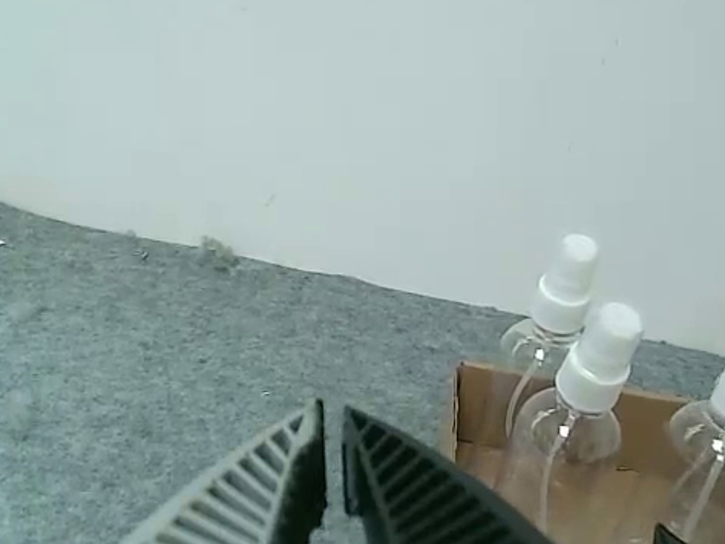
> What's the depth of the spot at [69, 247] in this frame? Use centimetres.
53 centimetres
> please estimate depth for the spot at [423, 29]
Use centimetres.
44 centimetres
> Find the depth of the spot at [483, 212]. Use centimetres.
49 centimetres
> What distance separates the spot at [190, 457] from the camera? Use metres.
0.36 metres
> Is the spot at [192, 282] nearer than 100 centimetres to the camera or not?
yes
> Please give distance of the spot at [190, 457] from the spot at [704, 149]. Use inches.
14 inches
